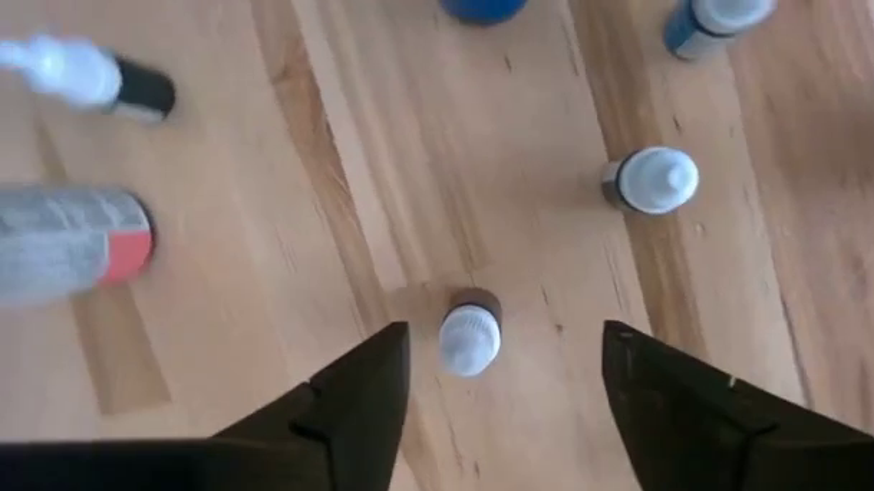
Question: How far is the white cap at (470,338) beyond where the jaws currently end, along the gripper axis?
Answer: Roughly 1.8 cm

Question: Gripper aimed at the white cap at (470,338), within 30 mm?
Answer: Yep

